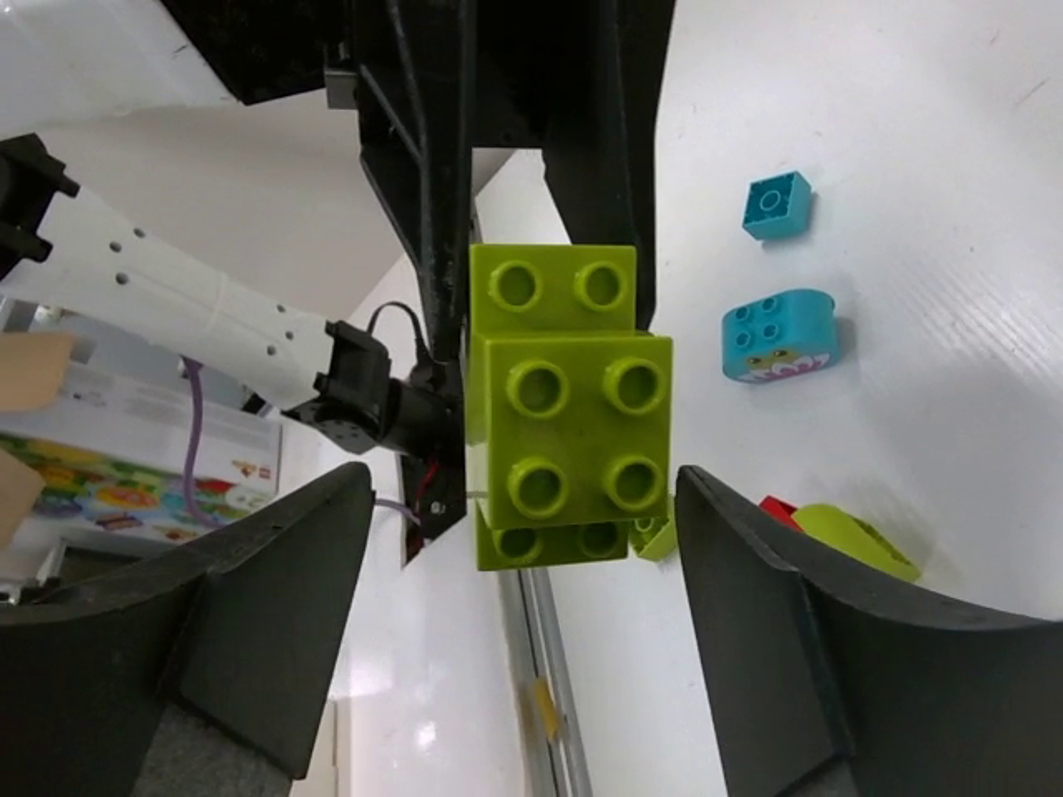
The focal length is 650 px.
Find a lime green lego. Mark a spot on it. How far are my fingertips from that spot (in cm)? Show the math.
Where the fingertips would meet: at (520, 477), depth ≈ 14.9 cm
Lime green lego: at (570, 389), depth ≈ 10.5 cm
Forward = object depth − fingertip depth = 10.5 − 14.9 = -4.4 cm
Right of the fingertips ≈ 1.0 cm
Down from the fingertips ≈ -2.0 cm
Straight-line distance = √(forward² + right² + down²) = √((-4.4)² + 1.0² + (-2.0)²) = 4.9 cm
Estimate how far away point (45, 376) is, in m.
0.681
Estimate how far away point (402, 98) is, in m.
0.144
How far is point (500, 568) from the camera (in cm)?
12.5
